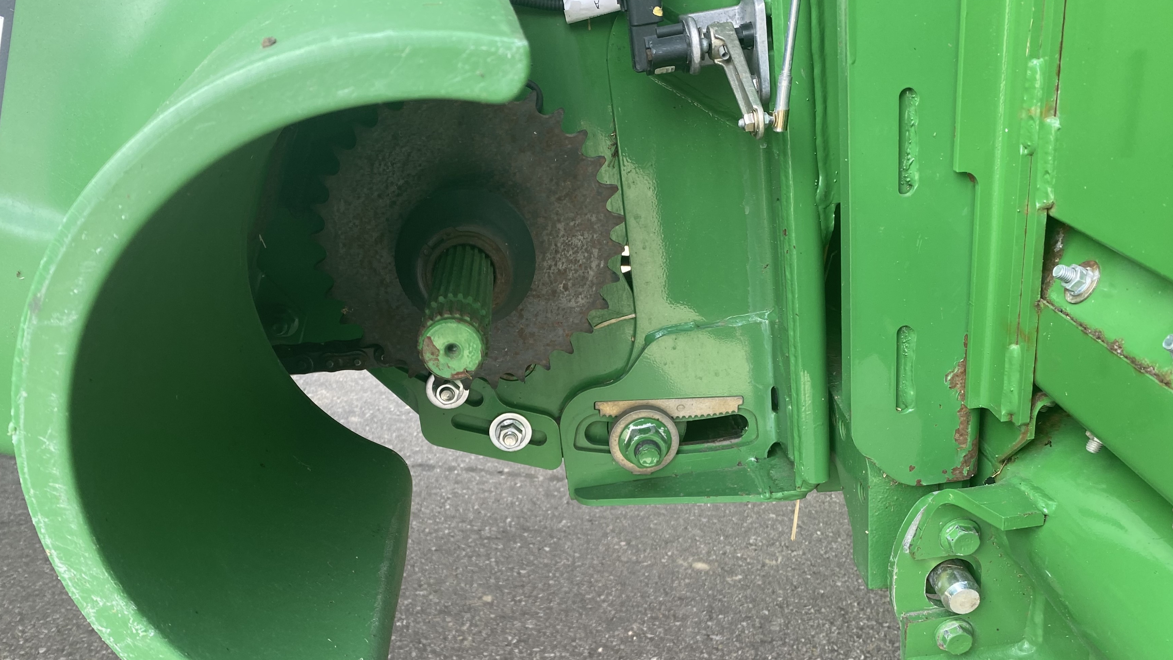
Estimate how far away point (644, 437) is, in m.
0.778
